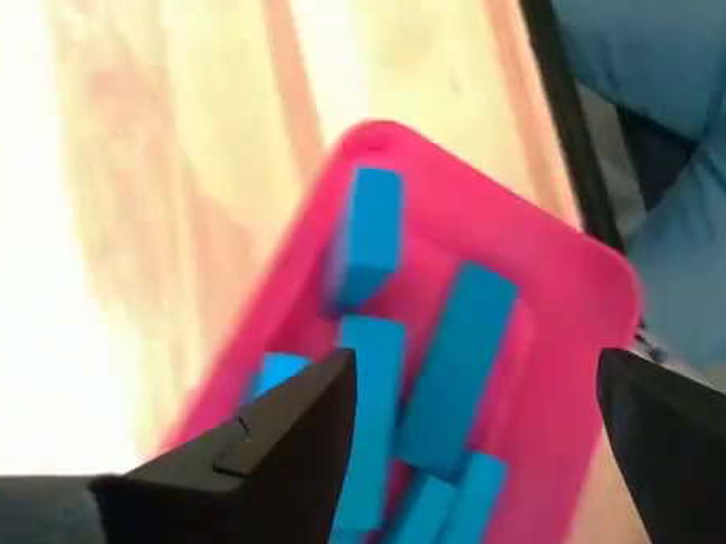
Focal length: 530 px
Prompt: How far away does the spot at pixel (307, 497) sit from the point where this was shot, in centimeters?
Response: The range from the camera to the spot at pixel (307, 497) is 7.7 cm.

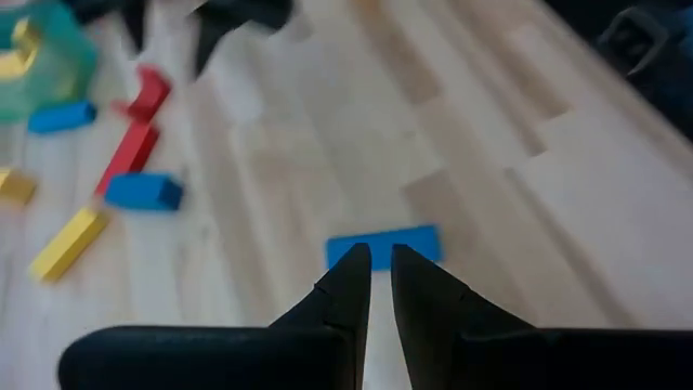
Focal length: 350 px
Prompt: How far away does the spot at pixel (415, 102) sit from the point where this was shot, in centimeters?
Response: The range from the camera to the spot at pixel (415, 102) is 35.1 cm.

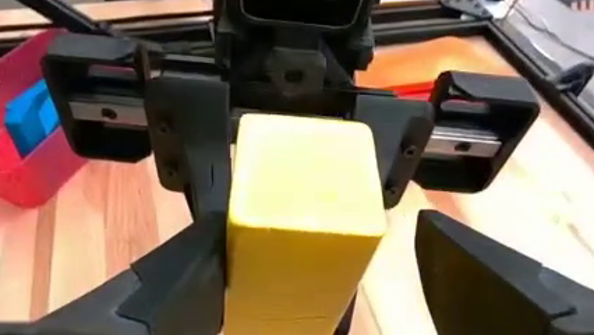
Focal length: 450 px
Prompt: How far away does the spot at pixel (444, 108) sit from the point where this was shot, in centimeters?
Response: The range from the camera to the spot at pixel (444, 108) is 17.6 cm.

